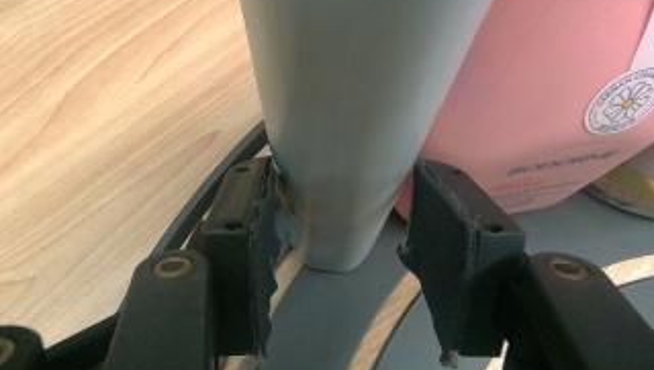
Operator: Where along the depth axis is the pink bottle @ <563, 68>, counting from the camera, in meters?
Robot: 0.077
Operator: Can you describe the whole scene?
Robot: A black gripper reaches in from the bottom of the view, with its jaws around the lower part of a tapered grey container. The container stands on a dark grey slotted surface, next to a pink container with a round flower label. A light wood-grain tabletop fills the left side, and part of another round item shows at the right edge.
Operator: Taking the pale grey bottle @ <360, 90> as the closer one, how much farther is point <68, 72>, in meters?
Robot: 0.140
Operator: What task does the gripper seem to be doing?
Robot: Grasping or releasing a grey container
Operator: How far would I have to move to get from point <616, 117> to the pale grey bottle @ <360, 90> in a straight line, in meters?
Robot: 0.055
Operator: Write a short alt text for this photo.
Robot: Two black gripper jaws sit on either side of a smooth grey container, with a pink container beside it.
